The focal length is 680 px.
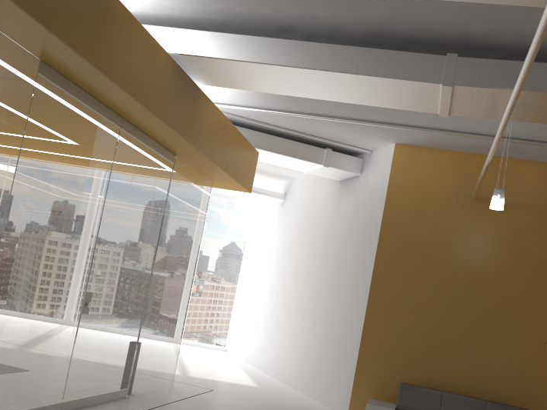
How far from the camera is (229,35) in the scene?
741cm

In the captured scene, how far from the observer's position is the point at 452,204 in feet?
35.8

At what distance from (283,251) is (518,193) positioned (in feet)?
20.1

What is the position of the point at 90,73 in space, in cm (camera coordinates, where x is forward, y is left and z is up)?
(610, 163, 117)

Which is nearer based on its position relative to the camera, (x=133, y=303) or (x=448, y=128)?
(x=133, y=303)

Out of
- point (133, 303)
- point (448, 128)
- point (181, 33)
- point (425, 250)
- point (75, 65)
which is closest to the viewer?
point (75, 65)

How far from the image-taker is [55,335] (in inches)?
270

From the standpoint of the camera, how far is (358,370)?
35.3 ft

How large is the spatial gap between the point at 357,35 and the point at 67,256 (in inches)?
149

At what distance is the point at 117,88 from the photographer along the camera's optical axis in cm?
644

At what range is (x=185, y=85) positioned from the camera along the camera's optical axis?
7.91 meters

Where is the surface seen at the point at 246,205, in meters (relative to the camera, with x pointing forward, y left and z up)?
(18.83, 0.75, 0.00)

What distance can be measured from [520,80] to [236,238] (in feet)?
44.1

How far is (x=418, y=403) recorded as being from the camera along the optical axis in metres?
10.1

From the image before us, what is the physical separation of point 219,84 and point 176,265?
9.62 feet

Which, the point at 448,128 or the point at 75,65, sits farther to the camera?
the point at 448,128

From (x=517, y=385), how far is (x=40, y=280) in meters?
7.29

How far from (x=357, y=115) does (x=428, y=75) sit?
10.6 feet

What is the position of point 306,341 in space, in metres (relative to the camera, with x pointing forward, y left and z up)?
(13.00, -0.63, -2.63)

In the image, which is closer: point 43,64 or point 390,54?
point 43,64

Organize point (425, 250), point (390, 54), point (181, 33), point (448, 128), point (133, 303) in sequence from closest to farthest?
point (390, 54) < point (181, 33) < point (133, 303) < point (448, 128) < point (425, 250)

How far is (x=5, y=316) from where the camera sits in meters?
5.98

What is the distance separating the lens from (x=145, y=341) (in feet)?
30.0
